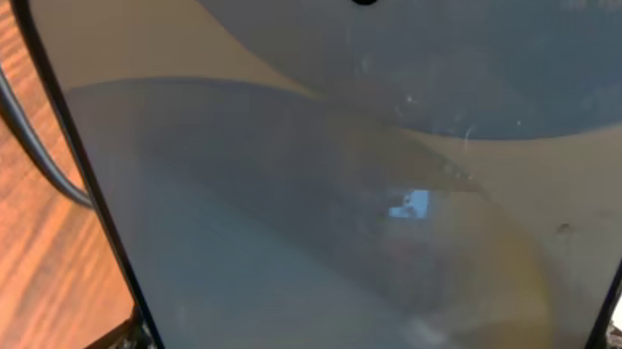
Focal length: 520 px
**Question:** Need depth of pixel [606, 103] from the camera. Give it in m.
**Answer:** The camera is 0.056 m from pixel [606, 103].

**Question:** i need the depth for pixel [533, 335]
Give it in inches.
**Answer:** It's 3.1 in away.

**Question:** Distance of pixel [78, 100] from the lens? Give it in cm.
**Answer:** Somewhere near 6.6 cm.

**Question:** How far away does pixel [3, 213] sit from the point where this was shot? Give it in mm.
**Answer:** Pixel [3, 213] sits about 186 mm away.

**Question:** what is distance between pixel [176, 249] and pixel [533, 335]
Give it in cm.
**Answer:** ~5.6 cm

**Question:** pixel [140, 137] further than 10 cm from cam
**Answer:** No

